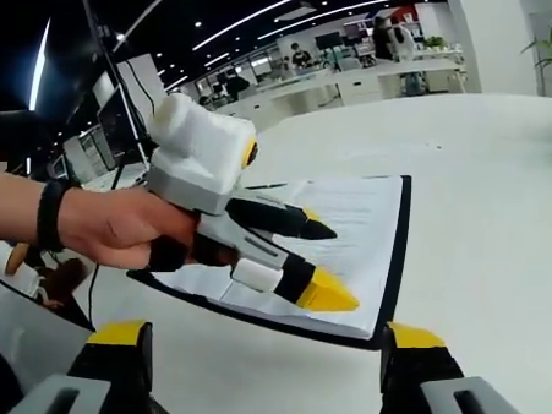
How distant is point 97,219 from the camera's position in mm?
159

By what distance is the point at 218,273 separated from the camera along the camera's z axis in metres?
0.351

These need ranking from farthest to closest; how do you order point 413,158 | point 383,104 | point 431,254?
point 383,104, point 413,158, point 431,254

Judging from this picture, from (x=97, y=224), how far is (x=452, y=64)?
2.839m

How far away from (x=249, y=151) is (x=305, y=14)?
6.722 m

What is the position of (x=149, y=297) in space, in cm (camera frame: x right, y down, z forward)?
(-20.3, 14.5, 36.6)

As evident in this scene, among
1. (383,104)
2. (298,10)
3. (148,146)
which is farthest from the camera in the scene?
(298,10)

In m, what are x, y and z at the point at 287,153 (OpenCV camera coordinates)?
(0.033, -0.154, 0.740)

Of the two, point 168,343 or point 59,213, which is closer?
point 59,213

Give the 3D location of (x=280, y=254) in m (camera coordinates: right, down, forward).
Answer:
(0.004, 0.034, 0.183)

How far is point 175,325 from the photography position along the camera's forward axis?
0.297m

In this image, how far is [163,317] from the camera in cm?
31.5

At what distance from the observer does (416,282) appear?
0.769 ft

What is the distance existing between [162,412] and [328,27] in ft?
22.775

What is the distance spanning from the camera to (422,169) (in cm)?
41.4

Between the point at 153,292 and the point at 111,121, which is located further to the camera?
the point at 111,121

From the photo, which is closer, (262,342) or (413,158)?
(262,342)

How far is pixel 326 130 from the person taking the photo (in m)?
0.820

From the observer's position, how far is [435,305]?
20.2 centimetres

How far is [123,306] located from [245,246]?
33.8cm

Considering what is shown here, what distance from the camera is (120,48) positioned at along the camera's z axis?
11.395ft

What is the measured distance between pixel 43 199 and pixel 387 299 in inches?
12.85

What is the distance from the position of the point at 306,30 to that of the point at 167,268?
21.727 ft
